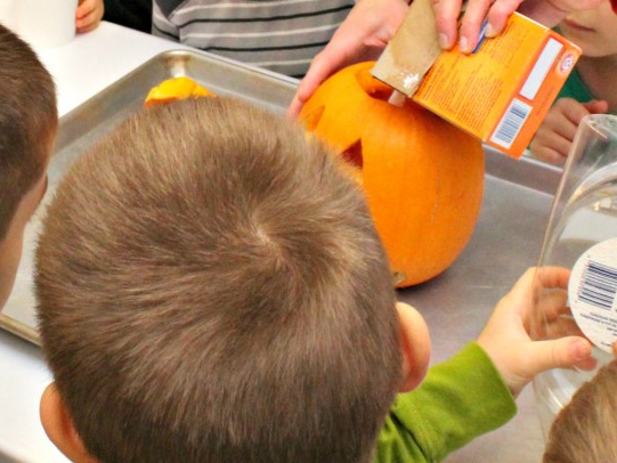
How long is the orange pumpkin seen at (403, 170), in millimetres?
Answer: 194 mm
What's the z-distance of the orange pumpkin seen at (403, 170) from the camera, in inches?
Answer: 49.1 in
